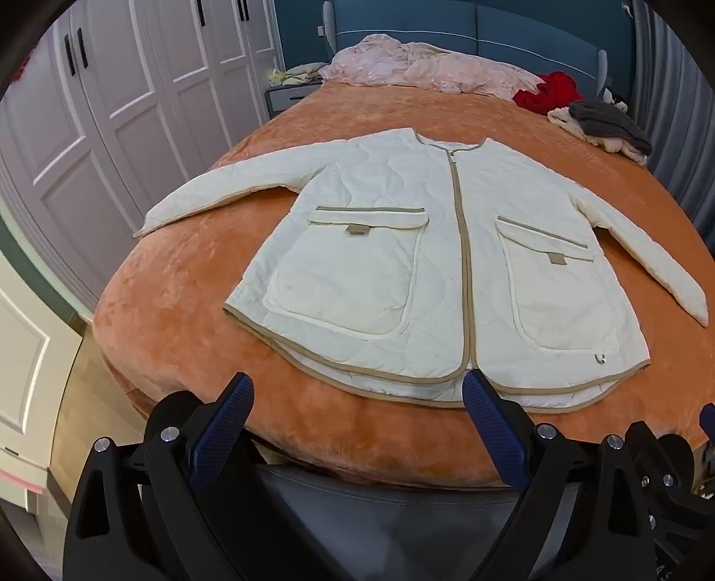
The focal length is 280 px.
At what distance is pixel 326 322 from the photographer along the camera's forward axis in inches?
10.81

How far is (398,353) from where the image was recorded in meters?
0.25

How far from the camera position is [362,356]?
25.1 cm

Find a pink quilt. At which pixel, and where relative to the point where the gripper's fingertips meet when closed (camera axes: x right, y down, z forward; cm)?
[425, 67], offset (32.6, -117.9, 84.3)

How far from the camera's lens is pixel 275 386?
25.4cm

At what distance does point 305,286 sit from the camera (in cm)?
30.1

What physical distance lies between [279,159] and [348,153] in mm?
141

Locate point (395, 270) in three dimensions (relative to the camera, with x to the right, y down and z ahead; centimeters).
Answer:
(4.1, -3.3, 30.8)

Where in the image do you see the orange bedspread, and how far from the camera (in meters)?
(179, 291), 0.328 meters

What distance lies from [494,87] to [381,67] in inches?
22.93

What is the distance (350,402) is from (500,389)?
139 mm

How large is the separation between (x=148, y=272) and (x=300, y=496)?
0.40 metres

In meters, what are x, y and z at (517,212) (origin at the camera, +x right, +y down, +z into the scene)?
(0.250, -0.138, 0.368)

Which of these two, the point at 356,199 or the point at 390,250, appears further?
the point at 356,199

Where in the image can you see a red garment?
(550,92)

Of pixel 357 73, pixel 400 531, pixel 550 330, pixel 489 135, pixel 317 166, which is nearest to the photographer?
pixel 400 531

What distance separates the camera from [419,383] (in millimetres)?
233

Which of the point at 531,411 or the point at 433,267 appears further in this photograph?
the point at 433,267

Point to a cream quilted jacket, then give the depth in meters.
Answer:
(402, 250), 0.326 meters

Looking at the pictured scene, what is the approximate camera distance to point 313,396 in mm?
248

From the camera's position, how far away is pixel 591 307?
250mm
